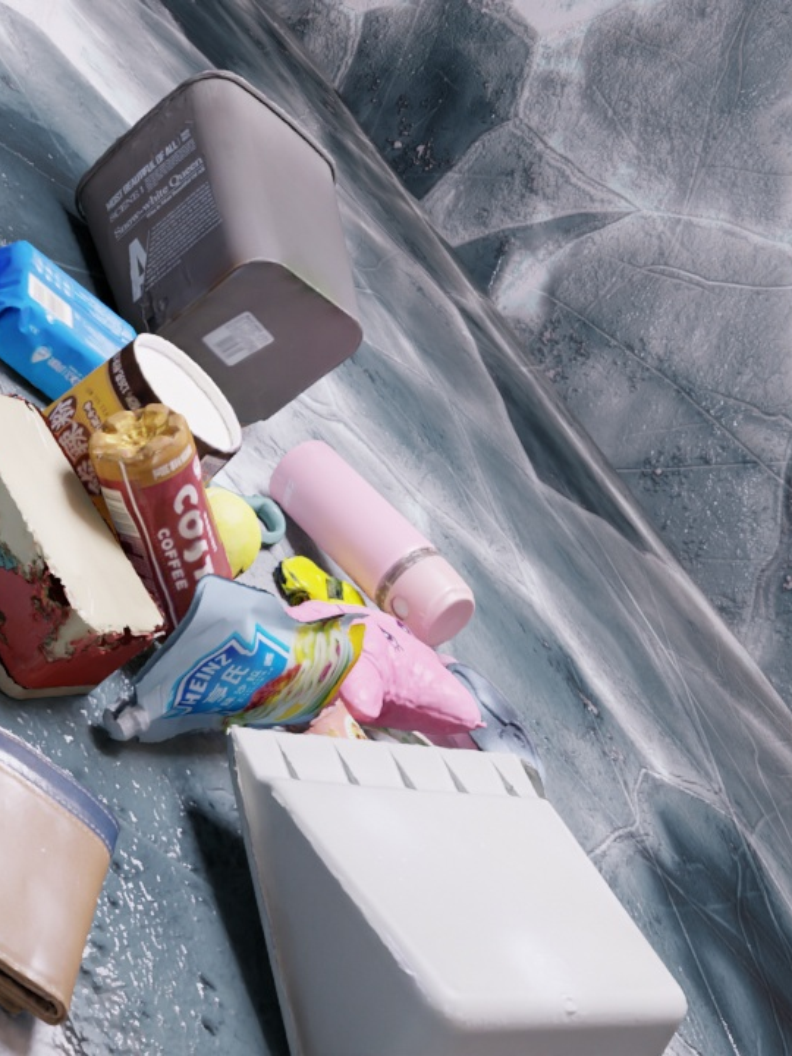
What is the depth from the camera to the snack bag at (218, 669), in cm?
76.7
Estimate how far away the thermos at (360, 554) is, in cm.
108.7
